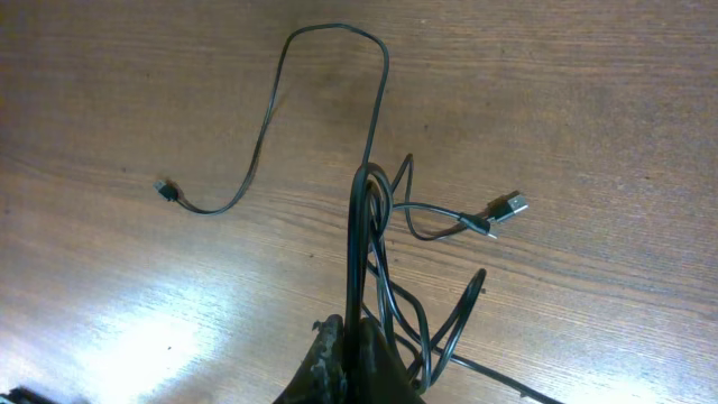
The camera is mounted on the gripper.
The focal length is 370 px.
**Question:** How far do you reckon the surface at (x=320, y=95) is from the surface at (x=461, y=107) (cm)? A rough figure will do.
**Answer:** About 14 centimetres, straight-line.

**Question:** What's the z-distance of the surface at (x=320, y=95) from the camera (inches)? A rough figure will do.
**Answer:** 15 inches, roughly.

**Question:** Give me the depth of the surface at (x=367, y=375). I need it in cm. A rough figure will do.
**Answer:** Approximately 6 centimetres.

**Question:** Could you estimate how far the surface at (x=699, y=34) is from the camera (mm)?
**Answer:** 272 millimetres from the camera.

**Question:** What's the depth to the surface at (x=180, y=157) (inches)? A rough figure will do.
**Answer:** It's about 17 inches away.

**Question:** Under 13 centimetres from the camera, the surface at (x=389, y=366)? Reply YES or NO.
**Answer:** YES.

